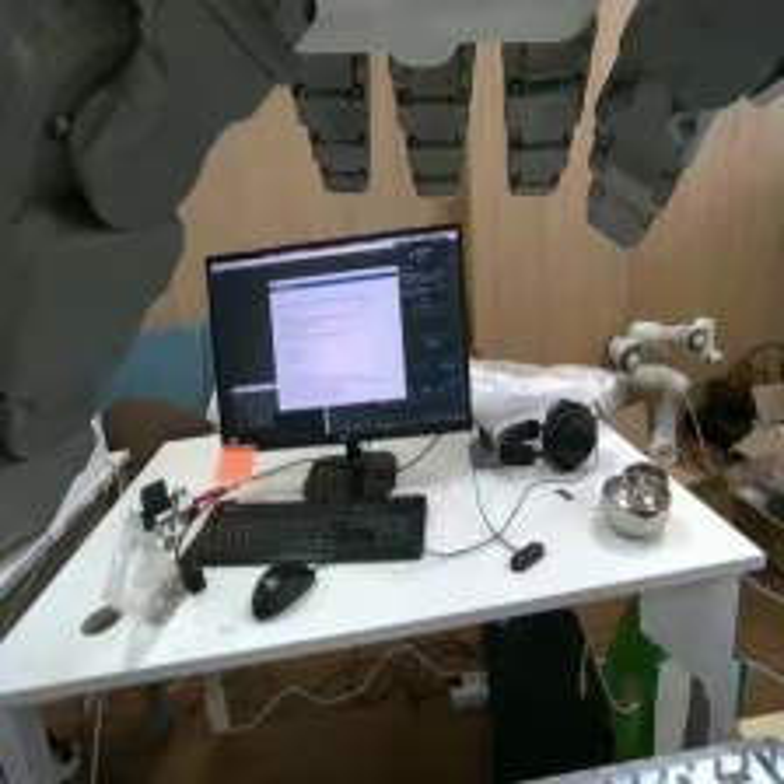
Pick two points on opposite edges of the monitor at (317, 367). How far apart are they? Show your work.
Real size ≈ 52.8 cm
Edge pixels: (218, 375), (466, 356)
Size in the image = √((466 − 218)² + (375 − 356)²) = 249 px
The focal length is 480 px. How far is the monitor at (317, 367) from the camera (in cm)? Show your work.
Distance = focal length × real size ÷ size in the image = 480 × 52.8 ÷ 249 = 101.8 cm
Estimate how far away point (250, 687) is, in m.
1.61
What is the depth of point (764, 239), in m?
2.76
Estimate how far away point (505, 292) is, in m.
2.55
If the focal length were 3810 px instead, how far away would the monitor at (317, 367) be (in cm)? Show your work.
Distance = focal length × real size ÷ size in the image = 3810 × 52.8 ÷ 249 = 807.9 cm
